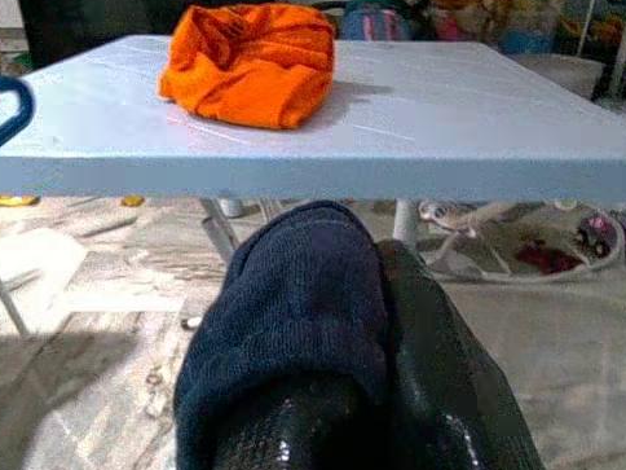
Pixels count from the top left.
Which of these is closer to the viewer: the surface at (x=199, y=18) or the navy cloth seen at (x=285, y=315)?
navy cloth seen at (x=285, y=315)
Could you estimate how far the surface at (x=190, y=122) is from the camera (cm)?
55.4
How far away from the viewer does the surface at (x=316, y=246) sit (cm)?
7.3
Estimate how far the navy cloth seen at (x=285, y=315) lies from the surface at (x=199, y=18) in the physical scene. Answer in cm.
57.0
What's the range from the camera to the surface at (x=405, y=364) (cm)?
6.5
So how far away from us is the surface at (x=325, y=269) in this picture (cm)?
6.9
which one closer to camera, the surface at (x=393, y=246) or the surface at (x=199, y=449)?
surface at (x=199, y=449)
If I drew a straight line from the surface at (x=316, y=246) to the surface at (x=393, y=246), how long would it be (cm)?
2.4
